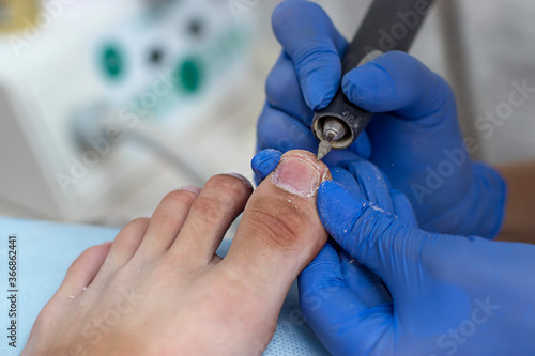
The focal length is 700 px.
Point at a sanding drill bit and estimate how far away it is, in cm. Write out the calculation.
Pixel: (330, 136)
Endpoints: (318, 159), (337, 120)
Size in the image = √((337 − 318)² + (159 − 120)²) = 43 px
True size ≈ 1.5 cm
Distance from the camera = focal length × true size / size in the image = 700 × 1.5 / 43 = 24.4 cm
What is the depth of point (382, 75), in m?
0.256
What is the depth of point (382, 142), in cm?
30.7
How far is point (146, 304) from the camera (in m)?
0.242
